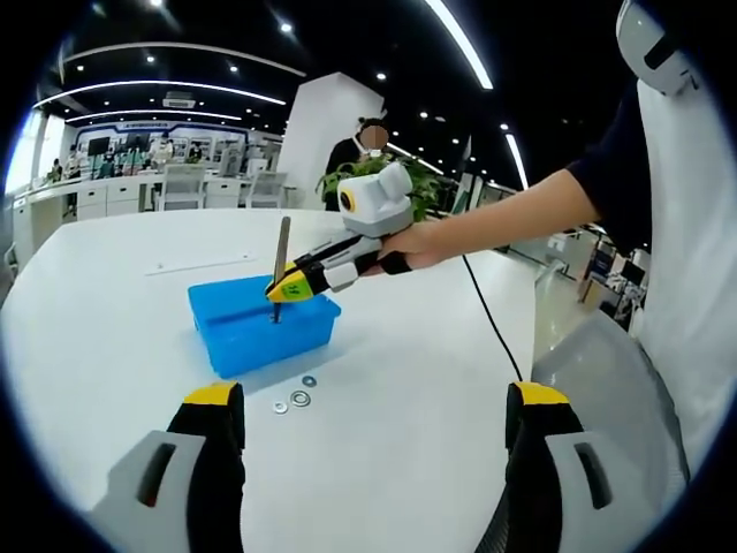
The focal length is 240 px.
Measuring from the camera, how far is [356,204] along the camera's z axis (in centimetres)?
25.2

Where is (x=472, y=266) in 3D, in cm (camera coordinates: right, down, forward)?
(42.2, -4.4, 97.1)

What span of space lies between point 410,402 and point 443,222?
209 millimetres

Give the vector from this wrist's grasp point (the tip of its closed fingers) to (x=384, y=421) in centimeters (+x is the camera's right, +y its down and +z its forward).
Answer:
(0.7, 8.4, 9.6)

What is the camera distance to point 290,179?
3.164m

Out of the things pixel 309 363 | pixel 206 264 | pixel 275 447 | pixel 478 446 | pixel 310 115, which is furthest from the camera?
pixel 310 115

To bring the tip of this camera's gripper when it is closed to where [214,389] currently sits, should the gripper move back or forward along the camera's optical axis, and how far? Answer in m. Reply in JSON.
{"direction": "back", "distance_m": 0.033}

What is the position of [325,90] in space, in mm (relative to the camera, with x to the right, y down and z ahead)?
(-686, -2673, 2681)

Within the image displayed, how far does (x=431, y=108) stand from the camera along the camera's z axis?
134.00 inches

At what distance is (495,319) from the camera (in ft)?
1.671

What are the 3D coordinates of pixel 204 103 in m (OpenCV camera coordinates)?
(-3.796, -3.913, 3.376)

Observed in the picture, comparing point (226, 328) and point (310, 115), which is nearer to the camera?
point (226, 328)

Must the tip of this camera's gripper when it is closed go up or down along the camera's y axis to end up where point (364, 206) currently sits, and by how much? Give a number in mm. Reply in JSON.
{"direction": "up", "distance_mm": 132}

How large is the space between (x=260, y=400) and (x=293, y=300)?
0.109 metres

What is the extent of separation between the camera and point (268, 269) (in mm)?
468

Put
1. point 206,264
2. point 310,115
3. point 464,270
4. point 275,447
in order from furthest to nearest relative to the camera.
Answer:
1. point 310,115
2. point 464,270
3. point 206,264
4. point 275,447

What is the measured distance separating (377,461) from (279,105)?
5.789 metres

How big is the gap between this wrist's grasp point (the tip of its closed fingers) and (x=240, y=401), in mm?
70

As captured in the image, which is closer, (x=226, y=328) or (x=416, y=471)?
(x=416, y=471)

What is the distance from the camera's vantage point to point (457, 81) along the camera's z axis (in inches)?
94.26

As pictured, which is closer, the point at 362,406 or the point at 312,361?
the point at 362,406

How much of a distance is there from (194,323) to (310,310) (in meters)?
0.168

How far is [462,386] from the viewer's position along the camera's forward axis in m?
0.282

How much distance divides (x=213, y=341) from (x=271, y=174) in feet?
9.410

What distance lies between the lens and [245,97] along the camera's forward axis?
350.6 cm

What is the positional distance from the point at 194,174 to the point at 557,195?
257.2 centimetres

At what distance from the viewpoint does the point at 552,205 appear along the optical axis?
0.716 feet
